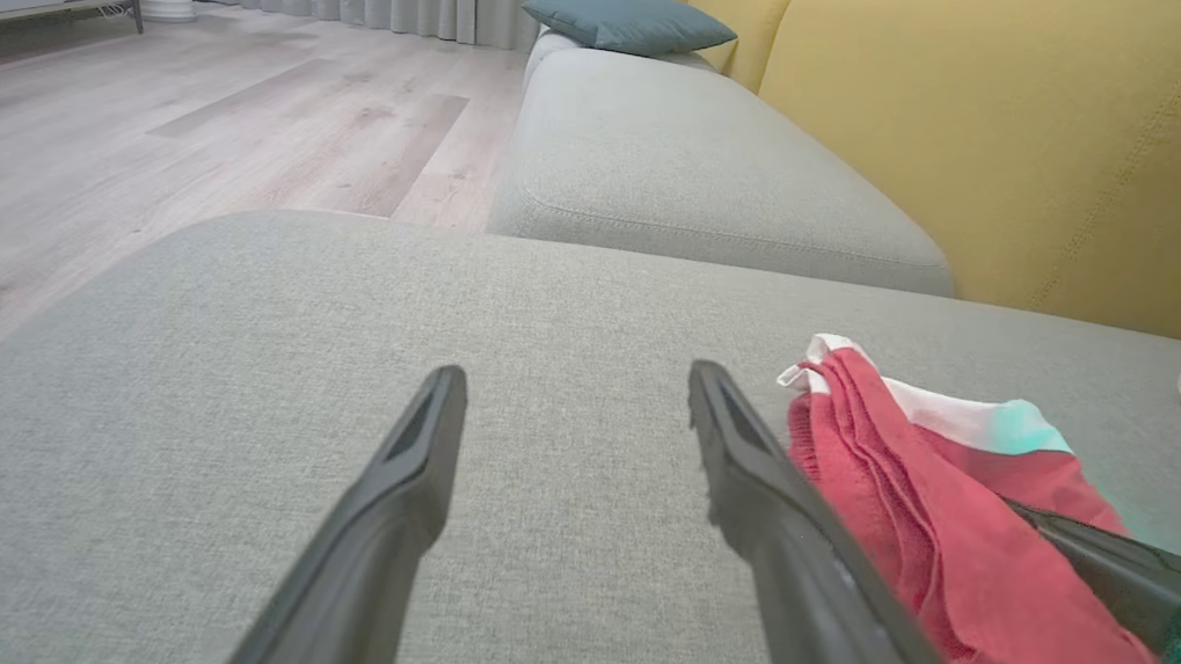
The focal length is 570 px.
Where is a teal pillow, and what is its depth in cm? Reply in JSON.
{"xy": [633, 21], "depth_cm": 156.4}
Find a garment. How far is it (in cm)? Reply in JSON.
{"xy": [916, 455], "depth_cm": 20.0}
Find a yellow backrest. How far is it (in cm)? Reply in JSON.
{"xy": [1070, 106], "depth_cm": 59.6}
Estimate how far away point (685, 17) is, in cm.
165.0
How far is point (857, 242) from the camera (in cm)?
66.0
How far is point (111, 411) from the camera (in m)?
0.242
